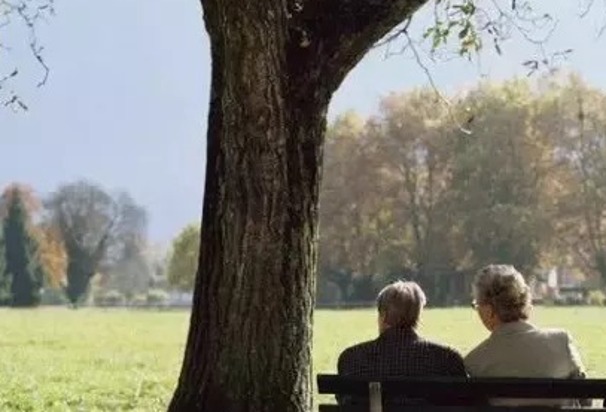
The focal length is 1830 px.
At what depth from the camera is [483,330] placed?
48679 mm

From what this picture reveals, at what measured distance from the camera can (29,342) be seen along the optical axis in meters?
40.0

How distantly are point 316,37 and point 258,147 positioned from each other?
971 millimetres

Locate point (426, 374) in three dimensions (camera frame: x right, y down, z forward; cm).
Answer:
(60, 82, 890)

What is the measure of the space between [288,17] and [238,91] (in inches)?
27.1

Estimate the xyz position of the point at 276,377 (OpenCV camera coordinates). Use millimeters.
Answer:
(-201, 1296, 13898)

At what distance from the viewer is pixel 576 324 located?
52664mm

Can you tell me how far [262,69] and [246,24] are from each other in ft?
1.15

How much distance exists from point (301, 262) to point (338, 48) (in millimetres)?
1653

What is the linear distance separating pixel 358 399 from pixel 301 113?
541cm

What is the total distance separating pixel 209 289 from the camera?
14015 millimetres

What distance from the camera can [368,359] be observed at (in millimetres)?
9034

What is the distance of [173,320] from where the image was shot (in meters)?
63.3

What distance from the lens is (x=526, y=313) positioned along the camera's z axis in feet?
29.1

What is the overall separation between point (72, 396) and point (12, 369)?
6.47m

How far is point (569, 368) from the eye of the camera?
28.5ft

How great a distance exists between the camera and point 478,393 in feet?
28.2

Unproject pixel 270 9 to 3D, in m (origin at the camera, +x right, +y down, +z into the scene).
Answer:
(-0.24, -1.45, 13.62)
